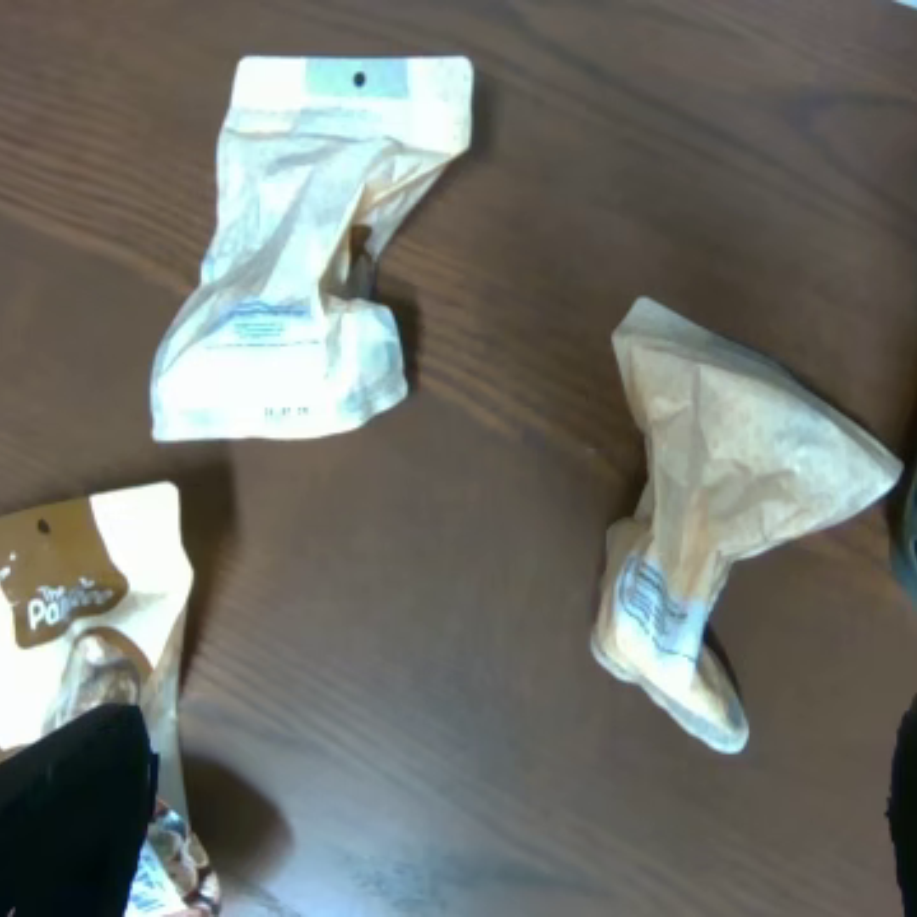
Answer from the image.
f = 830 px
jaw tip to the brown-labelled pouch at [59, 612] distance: 36.0 cm
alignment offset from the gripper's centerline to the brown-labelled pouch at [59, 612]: left 19.6 cm, down 16.7 cm
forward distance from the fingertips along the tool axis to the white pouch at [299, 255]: 32.7 cm
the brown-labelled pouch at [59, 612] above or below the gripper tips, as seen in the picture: above
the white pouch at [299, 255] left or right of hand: left
